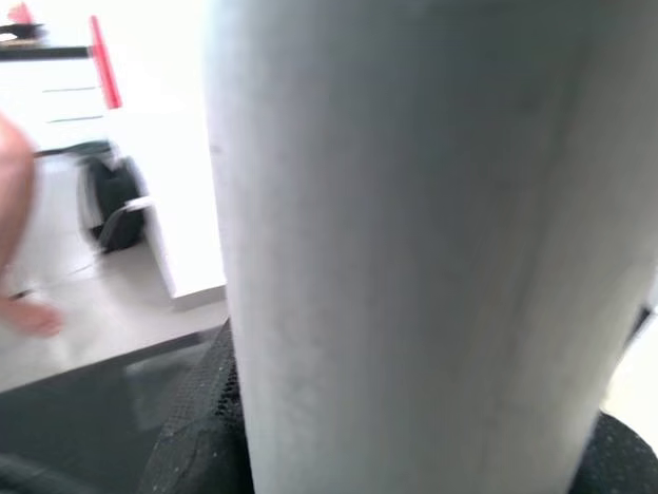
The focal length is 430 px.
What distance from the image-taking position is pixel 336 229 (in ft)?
0.150

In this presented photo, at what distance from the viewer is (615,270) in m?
0.048

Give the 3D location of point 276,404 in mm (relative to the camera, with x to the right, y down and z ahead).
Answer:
(-7, 22, 60)

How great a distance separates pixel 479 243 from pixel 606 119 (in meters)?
0.016

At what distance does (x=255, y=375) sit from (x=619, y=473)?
0.181 ft

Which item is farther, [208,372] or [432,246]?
[208,372]

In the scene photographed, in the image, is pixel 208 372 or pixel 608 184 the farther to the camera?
pixel 208 372

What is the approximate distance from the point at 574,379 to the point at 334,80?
47 mm

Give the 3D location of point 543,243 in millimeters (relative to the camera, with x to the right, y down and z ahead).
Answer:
(22, 0, 44)

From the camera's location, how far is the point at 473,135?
1.58 inches

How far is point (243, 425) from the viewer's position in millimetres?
66

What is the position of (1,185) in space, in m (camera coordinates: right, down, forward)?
(-0.709, -0.134, 0.922)

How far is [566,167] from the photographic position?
0.136 ft

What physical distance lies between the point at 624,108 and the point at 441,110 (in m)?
0.017

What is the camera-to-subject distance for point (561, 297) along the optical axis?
47mm

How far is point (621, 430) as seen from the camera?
0.217 feet

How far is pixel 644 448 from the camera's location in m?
0.064

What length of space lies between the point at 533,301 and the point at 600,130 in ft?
0.061

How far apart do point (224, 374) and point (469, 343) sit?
0.127 feet

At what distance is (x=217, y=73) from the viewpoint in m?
0.045

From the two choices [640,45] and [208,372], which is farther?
[208,372]
